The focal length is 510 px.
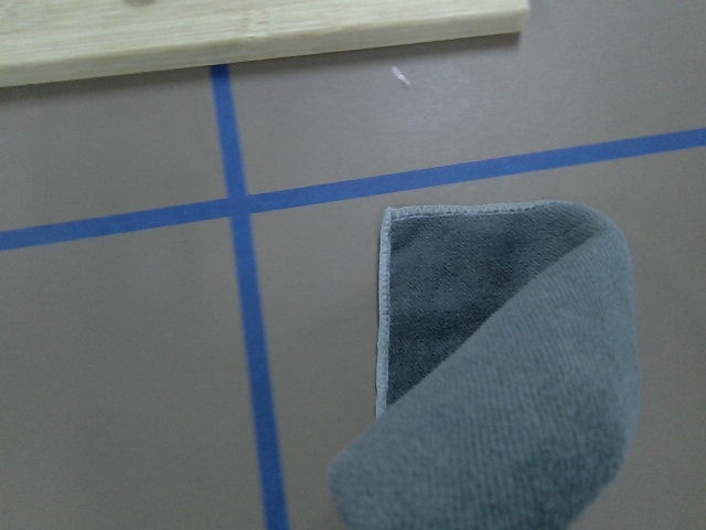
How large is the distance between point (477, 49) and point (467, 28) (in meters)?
0.012

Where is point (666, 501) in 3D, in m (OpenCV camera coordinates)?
(0.134, 0.102, 0.217)

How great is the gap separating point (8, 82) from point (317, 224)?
18.1 centimetres

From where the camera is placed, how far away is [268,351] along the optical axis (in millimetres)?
235

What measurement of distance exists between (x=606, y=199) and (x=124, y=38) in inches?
10.12

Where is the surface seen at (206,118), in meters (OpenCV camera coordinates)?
(-0.077, -0.075, 0.266)

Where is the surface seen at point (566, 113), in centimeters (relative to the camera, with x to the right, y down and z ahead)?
(11.0, -7.8, 26.5)

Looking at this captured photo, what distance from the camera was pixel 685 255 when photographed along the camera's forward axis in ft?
0.804

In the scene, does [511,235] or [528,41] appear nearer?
[511,235]

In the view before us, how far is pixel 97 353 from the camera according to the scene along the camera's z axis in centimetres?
23.5

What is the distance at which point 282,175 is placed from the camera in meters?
0.257

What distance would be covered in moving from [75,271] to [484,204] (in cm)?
20.1

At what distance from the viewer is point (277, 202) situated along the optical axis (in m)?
0.253

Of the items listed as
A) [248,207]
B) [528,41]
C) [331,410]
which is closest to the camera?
[331,410]

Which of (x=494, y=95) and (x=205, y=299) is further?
(x=494, y=95)

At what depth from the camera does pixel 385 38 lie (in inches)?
10.64

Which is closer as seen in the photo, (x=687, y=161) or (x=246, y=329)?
(x=246, y=329)

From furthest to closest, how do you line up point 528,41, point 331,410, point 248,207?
point 528,41
point 248,207
point 331,410

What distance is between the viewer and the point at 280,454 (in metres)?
0.223

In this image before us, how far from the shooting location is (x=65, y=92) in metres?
0.270

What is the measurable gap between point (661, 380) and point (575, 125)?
0.429 ft

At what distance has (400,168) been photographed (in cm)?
25.8

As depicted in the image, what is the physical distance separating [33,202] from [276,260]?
0.126m
